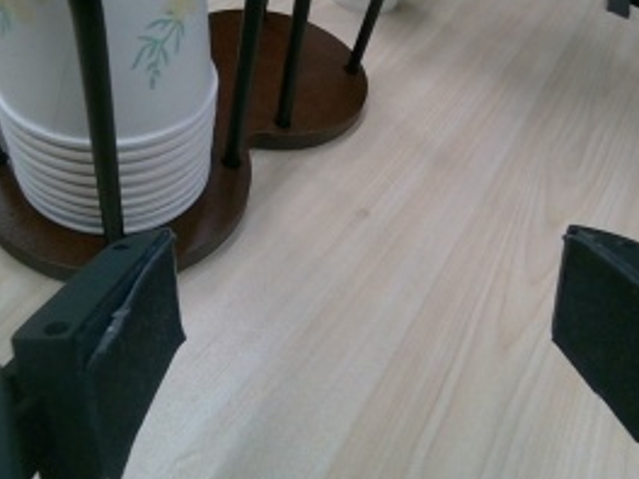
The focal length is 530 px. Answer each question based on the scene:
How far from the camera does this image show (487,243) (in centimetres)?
24.5

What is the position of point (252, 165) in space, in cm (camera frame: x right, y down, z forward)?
(-3.1, -3.4, 24.2)

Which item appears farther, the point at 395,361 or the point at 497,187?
the point at 497,187

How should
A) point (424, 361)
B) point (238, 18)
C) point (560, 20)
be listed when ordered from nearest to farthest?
1. point (424, 361)
2. point (238, 18)
3. point (560, 20)

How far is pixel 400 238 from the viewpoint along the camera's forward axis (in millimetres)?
235

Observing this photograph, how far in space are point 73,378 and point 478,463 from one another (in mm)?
156

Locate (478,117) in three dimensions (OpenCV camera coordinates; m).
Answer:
(0.093, -0.072, 0.305)

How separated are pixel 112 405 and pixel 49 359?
0.012 meters

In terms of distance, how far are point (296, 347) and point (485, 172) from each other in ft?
0.482

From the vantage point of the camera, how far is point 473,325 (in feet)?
0.705

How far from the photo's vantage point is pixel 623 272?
80mm

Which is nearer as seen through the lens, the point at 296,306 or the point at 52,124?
the point at 52,124

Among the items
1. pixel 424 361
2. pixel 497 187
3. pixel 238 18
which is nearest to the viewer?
pixel 424 361

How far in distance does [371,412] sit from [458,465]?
34 mm

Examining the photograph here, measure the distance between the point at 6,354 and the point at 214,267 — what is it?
7.5 cm

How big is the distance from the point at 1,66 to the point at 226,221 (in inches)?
3.59

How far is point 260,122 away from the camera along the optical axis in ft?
0.803

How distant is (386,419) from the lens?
7.21 inches

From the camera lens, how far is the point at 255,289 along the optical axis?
20.3cm

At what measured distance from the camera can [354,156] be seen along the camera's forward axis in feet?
0.856

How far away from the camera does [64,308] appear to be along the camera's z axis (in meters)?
0.070

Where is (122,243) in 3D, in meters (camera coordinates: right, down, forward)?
(-0.035, 0.001, 0.091)

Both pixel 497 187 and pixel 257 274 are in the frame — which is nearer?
pixel 257 274
